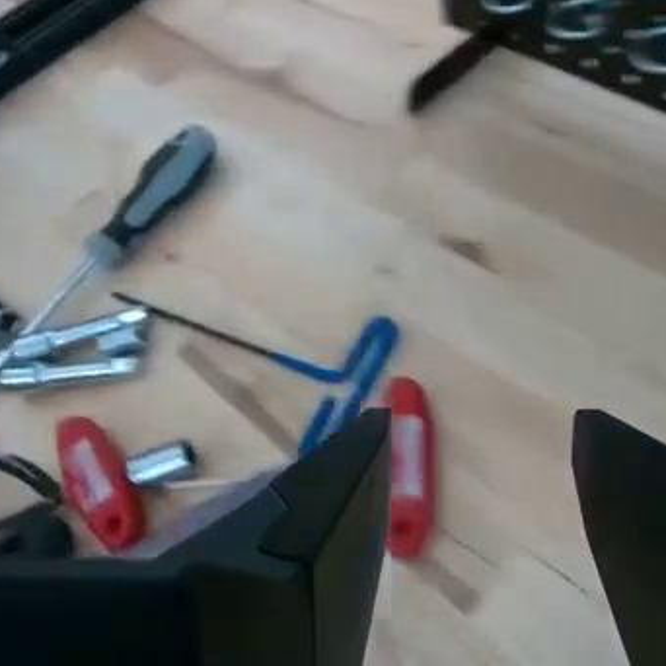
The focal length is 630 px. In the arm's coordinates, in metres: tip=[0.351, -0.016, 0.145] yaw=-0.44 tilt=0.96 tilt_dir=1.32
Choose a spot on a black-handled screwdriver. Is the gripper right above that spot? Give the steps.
Black-handled screwdriver: pixel (178, 166)
Going straight down, the gripper lands at: (562, 586)
Gap right in the image: about -0.196 m
Gap up in the image: about 0.236 m
Image right, in the arm's axes = (cos(yaw), sin(yaw)) = (cos(-0.44), sin(-0.44)) = (0.905, -0.426)
Image up, in the arm's axes = (-sin(yaw), cos(yaw)) = (0.426, 0.905)
Move = gap right * image right + gap up * image up = -0.196 * (0.905, -0.426) + 0.236 * (0.426, 0.905) = (-0.077, 0.297) m
New position = tip + move = (0.351, -0.016) + (-0.077, 0.297) = (0.274, 0.281) m
Distance to move = sqrt((-0.077)^2 + 0.297^2) = 0.307 m
Lined up (within 0.02 m)? 0.307 >= 0.02, so no
